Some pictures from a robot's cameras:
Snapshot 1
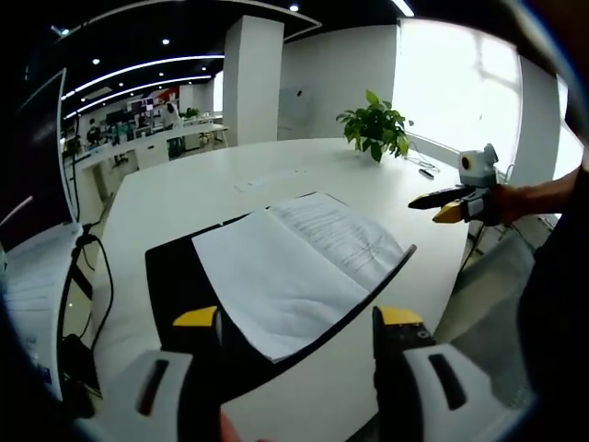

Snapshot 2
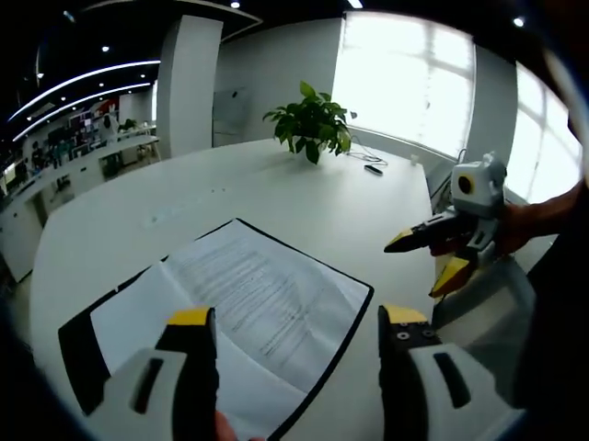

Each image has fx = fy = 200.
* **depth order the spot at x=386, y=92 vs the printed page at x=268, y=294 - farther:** the spot at x=386, y=92
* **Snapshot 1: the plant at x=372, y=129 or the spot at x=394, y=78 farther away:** the spot at x=394, y=78
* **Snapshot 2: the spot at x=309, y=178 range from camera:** 2.3 ft
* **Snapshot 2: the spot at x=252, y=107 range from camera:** 8.6 ft
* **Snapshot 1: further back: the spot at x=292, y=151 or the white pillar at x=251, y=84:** the white pillar at x=251, y=84
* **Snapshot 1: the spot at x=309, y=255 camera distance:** 1.1 ft
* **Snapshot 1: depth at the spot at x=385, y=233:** 1.3 ft
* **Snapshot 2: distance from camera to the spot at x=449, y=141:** 5.3 ft
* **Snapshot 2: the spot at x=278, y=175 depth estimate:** 2.3 ft
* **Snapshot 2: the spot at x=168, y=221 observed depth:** 1.3 ft
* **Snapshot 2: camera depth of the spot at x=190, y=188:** 1.8 ft
